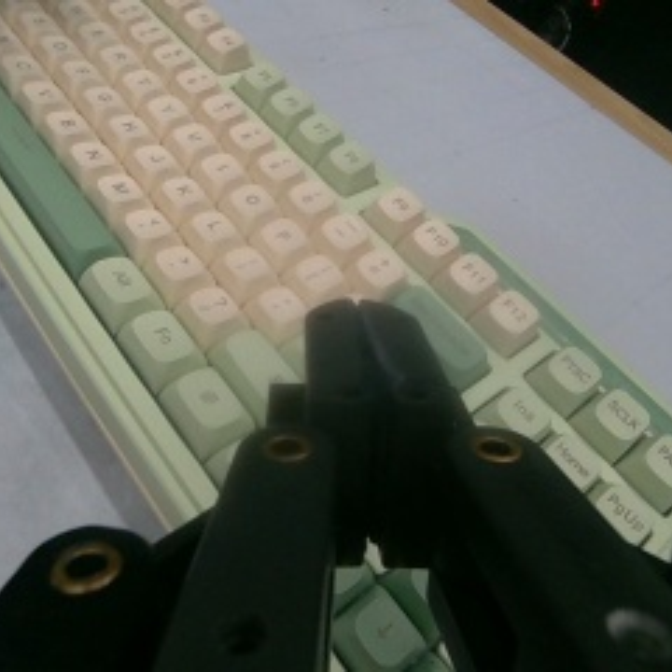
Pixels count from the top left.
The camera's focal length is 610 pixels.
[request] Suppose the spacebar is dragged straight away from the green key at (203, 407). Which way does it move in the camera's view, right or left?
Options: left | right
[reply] left
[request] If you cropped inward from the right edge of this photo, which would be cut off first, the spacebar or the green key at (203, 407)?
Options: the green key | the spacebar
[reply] the green key
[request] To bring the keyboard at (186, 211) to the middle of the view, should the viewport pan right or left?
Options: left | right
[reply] left
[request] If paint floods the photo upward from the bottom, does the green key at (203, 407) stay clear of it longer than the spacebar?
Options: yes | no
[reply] no
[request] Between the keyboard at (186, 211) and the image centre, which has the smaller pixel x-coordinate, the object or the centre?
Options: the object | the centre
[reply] the object
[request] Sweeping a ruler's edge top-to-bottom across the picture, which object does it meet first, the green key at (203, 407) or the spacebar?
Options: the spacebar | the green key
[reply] the spacebar
